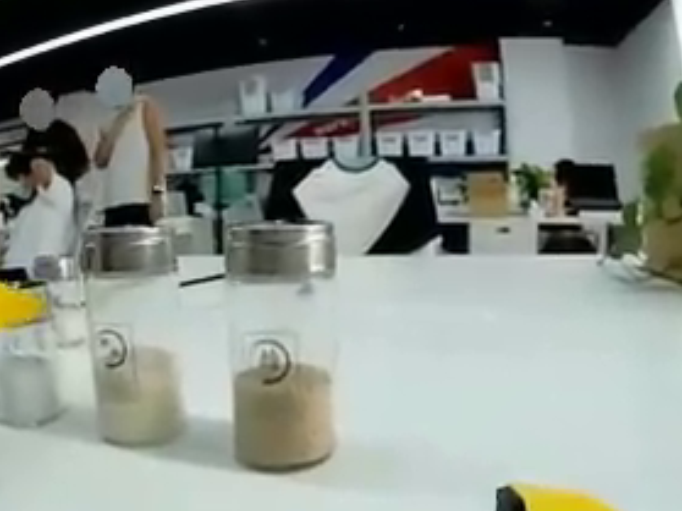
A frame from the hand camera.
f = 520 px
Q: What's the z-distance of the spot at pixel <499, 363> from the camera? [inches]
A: ~16.1in
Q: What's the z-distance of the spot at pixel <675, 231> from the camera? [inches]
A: ~28.0in
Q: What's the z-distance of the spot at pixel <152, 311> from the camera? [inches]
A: ~10.2in
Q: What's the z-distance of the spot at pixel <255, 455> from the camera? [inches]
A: ~9.6in
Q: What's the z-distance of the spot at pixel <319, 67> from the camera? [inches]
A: ~192.7in
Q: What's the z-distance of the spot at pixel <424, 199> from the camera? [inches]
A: ~53.8in
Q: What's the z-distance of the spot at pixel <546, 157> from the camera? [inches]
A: ~180.7in
